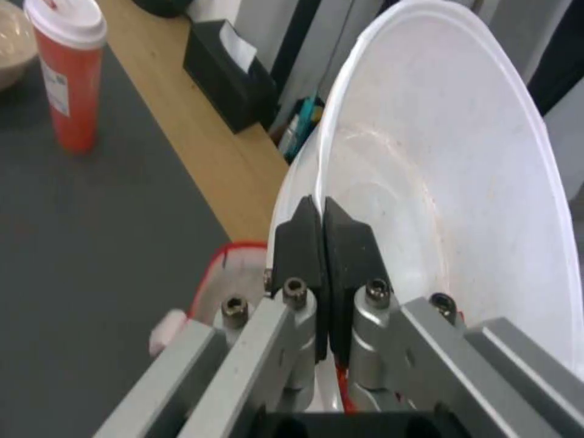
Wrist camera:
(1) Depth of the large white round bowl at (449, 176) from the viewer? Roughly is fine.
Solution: 23 centimetres.
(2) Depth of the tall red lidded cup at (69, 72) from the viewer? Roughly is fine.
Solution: 42 centimetres.
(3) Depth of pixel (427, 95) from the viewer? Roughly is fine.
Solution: 21 centimetres.
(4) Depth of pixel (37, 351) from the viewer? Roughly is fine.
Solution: 38 centimetres.
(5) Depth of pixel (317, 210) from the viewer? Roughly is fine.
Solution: 13 centimetres.
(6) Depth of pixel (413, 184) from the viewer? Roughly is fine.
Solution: 24 centimetres.
